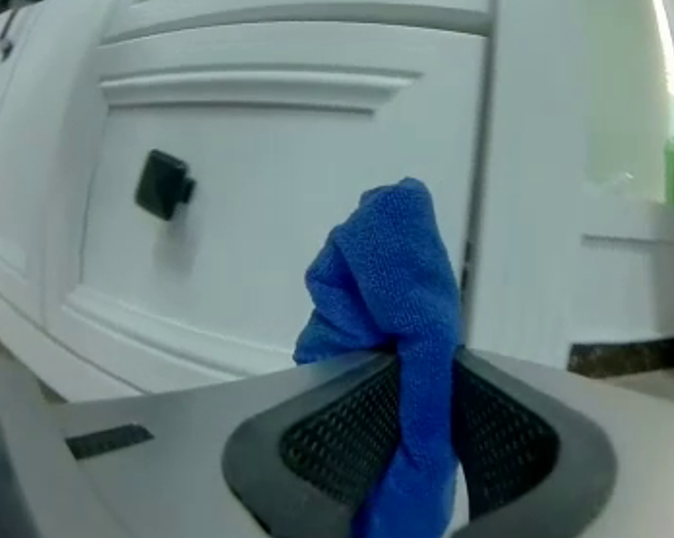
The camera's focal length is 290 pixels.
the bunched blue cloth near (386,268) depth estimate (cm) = 10
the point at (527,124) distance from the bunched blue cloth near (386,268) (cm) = 9
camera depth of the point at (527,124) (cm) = 10
